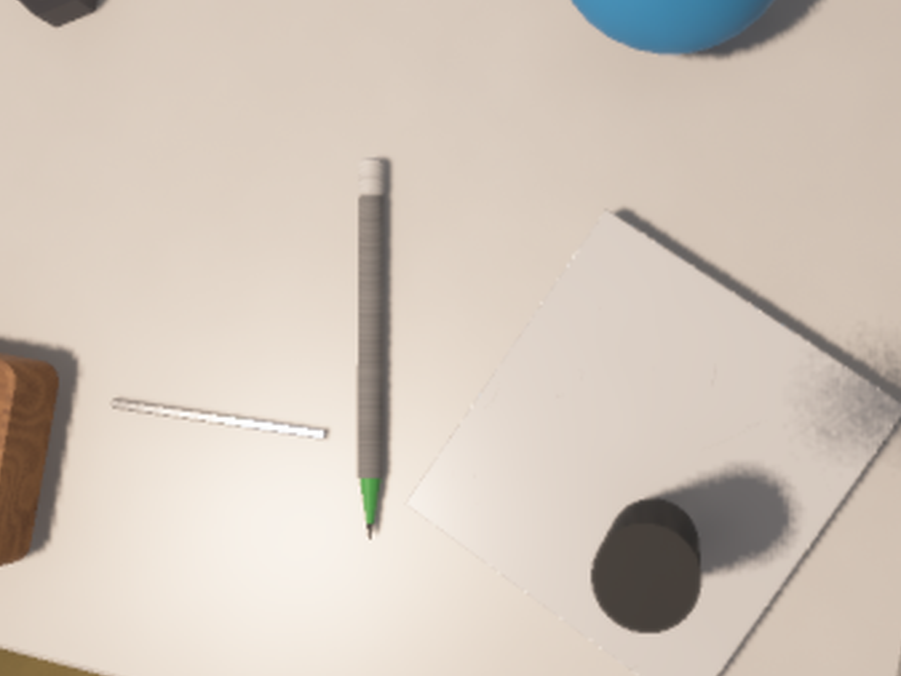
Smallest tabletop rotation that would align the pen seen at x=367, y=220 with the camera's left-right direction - 90°
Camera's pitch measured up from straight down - 11°
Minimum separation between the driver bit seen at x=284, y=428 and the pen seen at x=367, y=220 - 1 centimeter
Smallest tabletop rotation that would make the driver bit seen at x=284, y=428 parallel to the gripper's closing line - 7°
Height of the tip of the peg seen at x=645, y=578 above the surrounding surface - 6 centimeters
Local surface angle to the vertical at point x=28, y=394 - 0°
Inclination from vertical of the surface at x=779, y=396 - 90°
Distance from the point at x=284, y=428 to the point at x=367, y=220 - 7 centimeters
